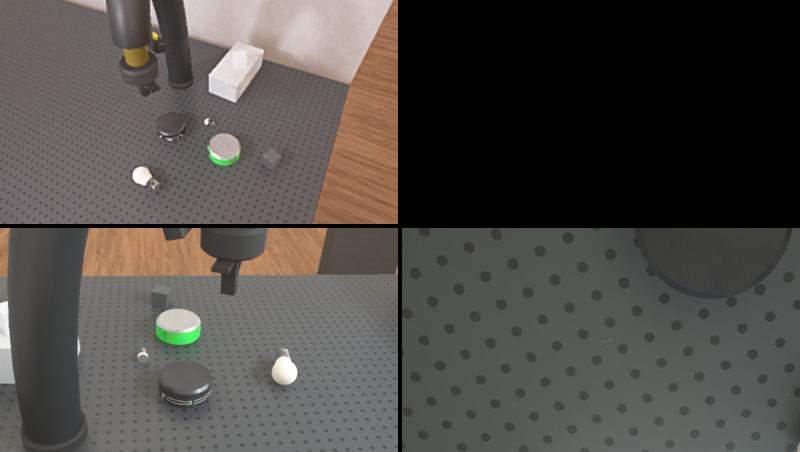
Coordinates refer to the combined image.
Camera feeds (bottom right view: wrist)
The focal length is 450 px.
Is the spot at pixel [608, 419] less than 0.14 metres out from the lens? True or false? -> false
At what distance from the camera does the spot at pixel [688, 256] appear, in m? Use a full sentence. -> Seen from the camera, the spot at pixel [688, 256] lies at a depth of 0.235 metres.
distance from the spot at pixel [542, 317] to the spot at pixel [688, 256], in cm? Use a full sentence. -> The straight-line distance between the spot at pixel [542, 317] and the spot at pixel [688, 256] is 10.5 centimetres.
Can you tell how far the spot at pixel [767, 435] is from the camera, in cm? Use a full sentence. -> From the lens, the spot at pixel [767, 435] is about 29.4 centimetres away.
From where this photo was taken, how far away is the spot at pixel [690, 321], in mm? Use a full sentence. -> The spot at pixel [690, 321] lies at roughly 280 millimetres from the camera.
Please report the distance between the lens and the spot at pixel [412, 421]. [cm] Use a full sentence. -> Along the camera's viewing axis, the spot at pixel [412, 421] is 32.4 centimetres out.
